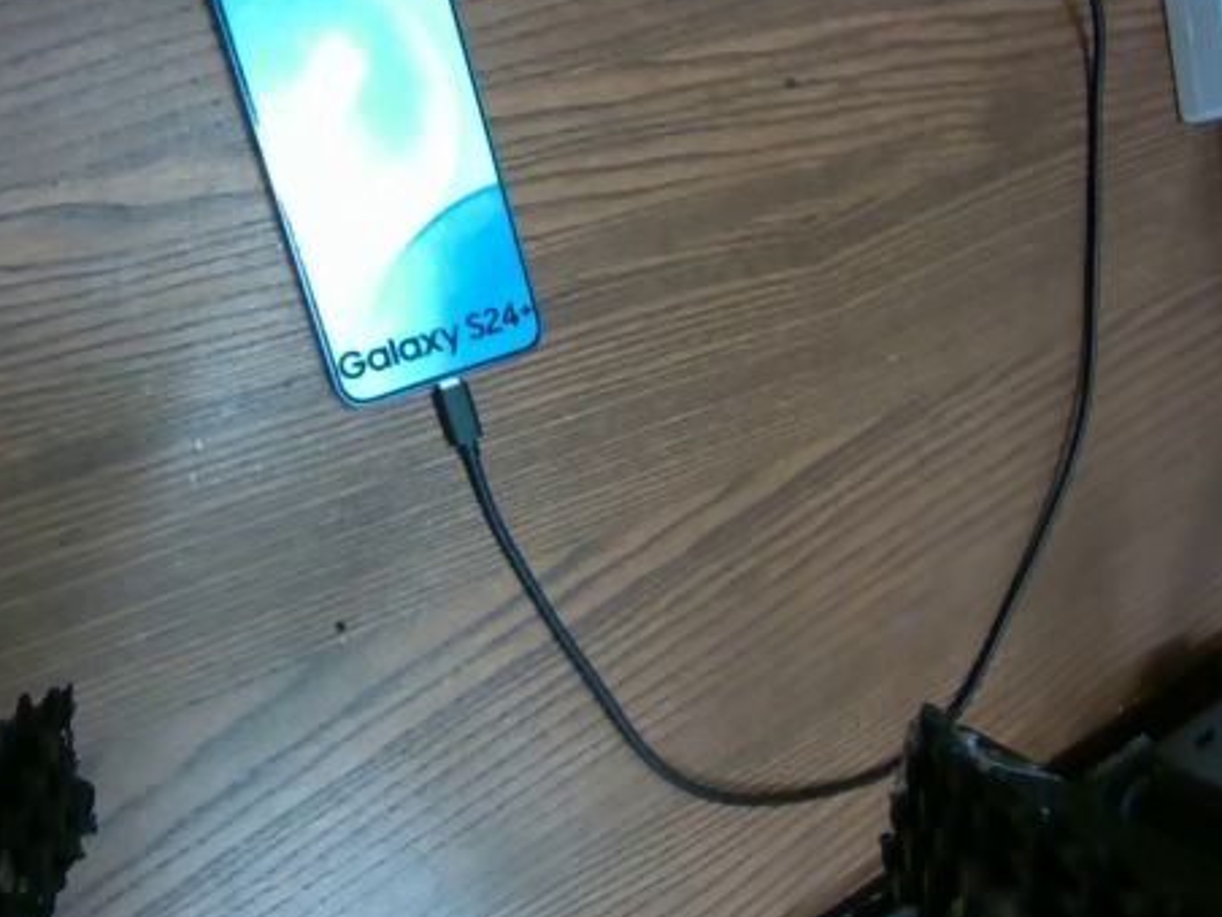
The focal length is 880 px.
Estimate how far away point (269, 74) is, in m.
0.27
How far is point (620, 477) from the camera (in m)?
0.33
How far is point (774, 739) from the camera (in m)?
0.37
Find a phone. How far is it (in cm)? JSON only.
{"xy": [339, 28], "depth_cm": 27.1}
